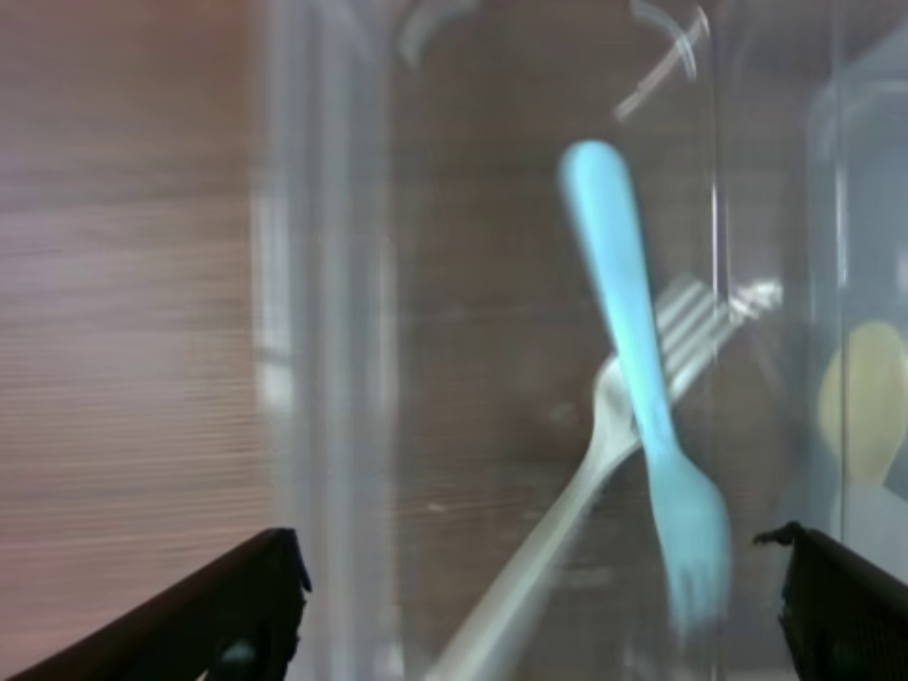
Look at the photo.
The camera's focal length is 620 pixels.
Where would you grab the white plastic fork at pixel (695, 322), its right or left side, to pull it out toward the nearest side edge of the image?
[A] right [B] left
-> A
Starting at the middle of the photo, does the path to the container at pixel (852, 180) head towards or away from the right border?
[A] towards [B] away from
-> A
Taking the gripper as zero, is the white plastic fork at pixel (695, 322)'s sideways error toward the camera's left or right?
[A] left [B] right
-> B
